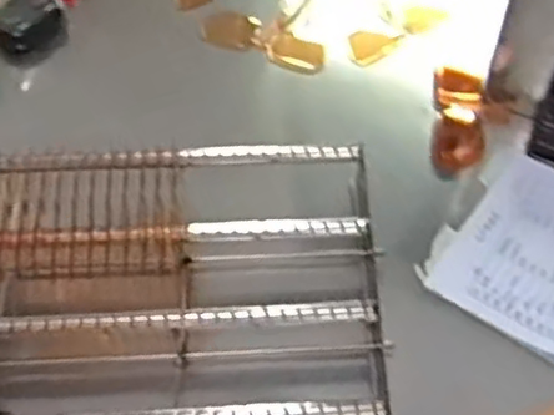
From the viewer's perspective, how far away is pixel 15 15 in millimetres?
836

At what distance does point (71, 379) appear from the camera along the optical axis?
662 mm

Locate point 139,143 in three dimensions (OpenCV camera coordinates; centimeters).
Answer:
(-13.2, -6.1, 81.6)

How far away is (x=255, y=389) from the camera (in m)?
0.709

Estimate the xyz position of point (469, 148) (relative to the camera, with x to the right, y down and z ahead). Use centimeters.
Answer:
(19.4, -5.9, 82.1)

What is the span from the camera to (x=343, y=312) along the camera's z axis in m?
0.616

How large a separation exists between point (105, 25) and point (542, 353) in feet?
1.726

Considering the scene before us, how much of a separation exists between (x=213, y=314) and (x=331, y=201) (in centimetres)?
19.5

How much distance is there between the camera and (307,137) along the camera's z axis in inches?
31.86

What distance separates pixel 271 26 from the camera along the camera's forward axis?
87.1 cm

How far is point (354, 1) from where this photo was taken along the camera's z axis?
0.898 m

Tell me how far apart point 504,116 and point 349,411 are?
0.354m

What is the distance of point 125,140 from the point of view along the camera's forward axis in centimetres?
81.8

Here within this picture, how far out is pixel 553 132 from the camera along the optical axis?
0.739m

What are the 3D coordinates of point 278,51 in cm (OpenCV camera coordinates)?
(0.3, -16.0, 85.5)
